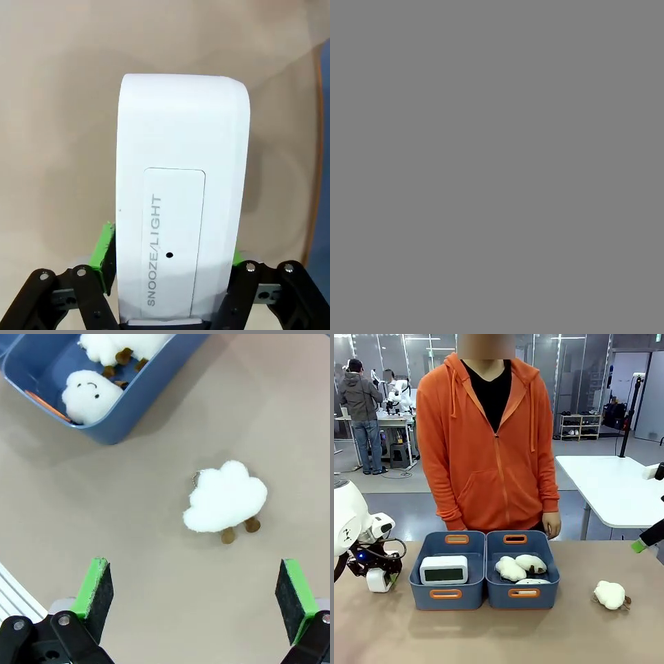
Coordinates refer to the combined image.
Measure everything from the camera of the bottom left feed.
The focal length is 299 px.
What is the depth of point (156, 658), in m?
0.358
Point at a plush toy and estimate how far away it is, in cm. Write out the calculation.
Location: (227, 498)
Endpoints: (217, 531), (240, 462)
Span in pixels = √((240 - 217)² + (531 - 462)²) = 73 px
True span ≈ 8.6 cm
Depth = focal length × true span / span in pixels = 299 × 8.6 / 73 = 35.2 cm
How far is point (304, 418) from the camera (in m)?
0.390
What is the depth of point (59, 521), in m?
0.392
